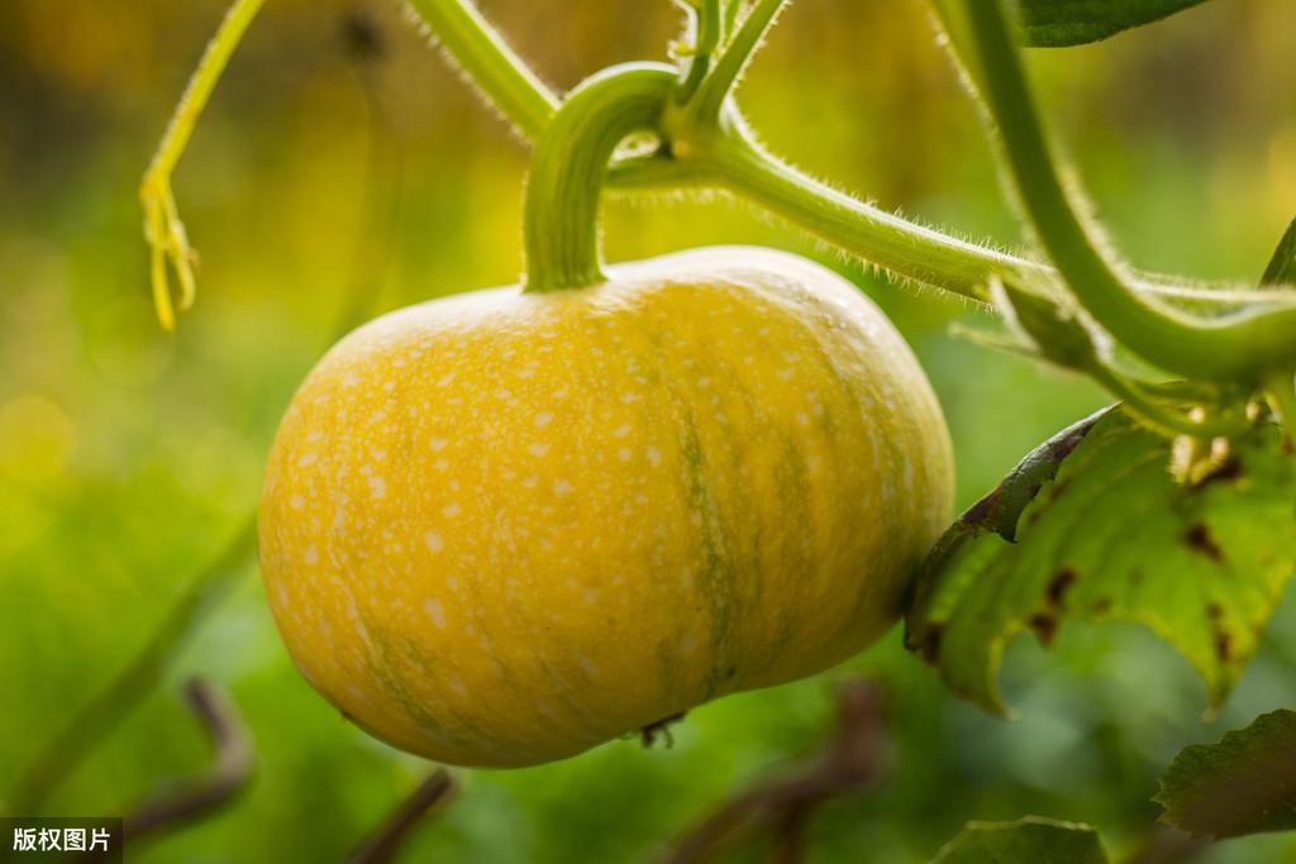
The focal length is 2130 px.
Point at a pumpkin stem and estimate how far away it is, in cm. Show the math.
Pixel: (585, 170)
Edges: (533, 289), (632, 63)
Size in pixels = sqrt((632 - 533)^2 + (289 - 63)^2) = 247 px
True size: about 5.9 cm
Distance = focal length * true size / size in pixels = 2130 * 5.9 / 247 = 50.9 cm
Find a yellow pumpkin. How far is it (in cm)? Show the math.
Pixel: (598, 501)
Edges: (266, 585), (939, 414)
Size in pixels = sqrt((939 - 266)^2 + (585 - 414)^2) = 694 px
True size: about 16.4 cm
Distance = focal length * true size / size in pixels = 2130 * 16.4 / 694 = 50.3 cm
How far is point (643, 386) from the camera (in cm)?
50.0
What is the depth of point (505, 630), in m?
0.493
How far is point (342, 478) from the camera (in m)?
0.512
